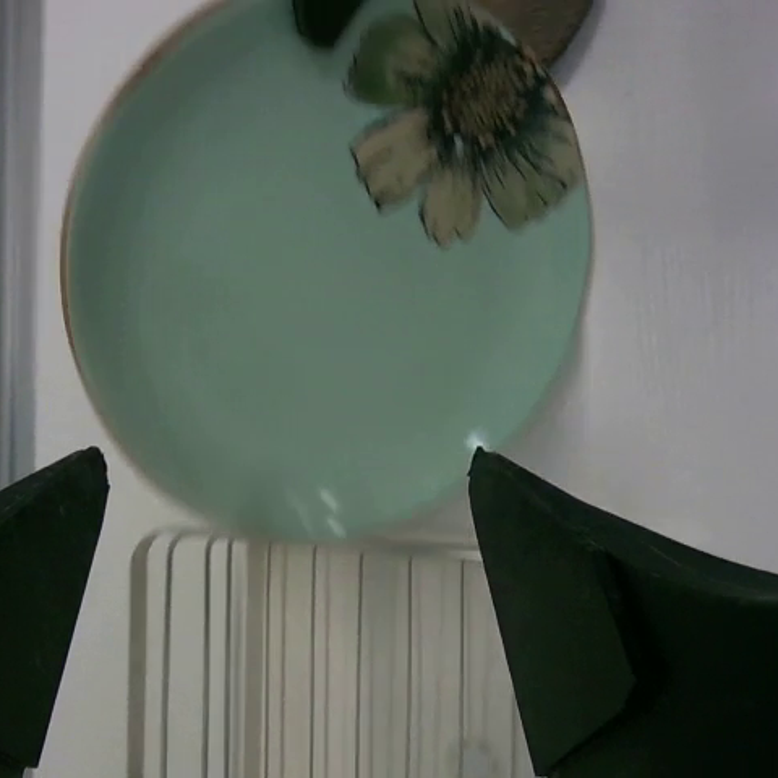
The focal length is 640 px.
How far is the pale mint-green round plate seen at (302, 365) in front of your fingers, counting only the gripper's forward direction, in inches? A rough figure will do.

3 in

